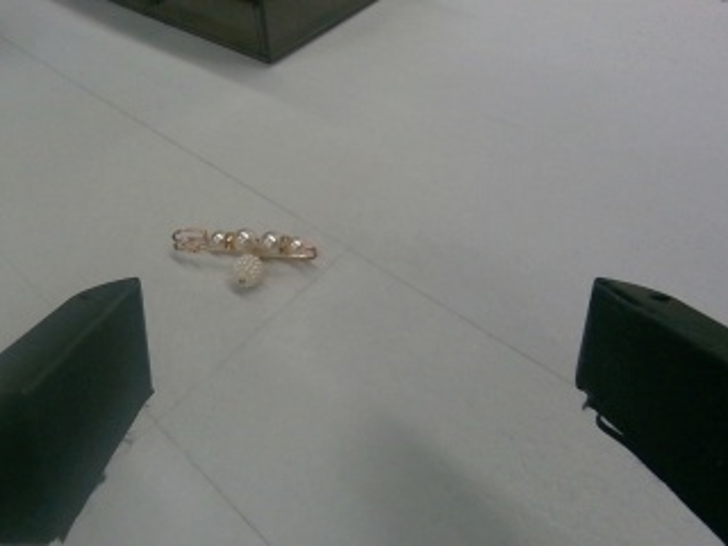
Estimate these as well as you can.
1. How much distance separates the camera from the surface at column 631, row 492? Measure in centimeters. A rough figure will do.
14 cm.
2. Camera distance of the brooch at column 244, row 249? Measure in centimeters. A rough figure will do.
19 cm.
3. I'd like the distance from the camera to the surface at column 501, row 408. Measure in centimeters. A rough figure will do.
15 cm.
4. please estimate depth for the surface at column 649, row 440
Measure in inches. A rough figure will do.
3 in.
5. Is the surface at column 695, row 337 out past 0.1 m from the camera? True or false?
False.
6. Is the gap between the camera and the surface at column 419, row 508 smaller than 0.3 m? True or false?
True.
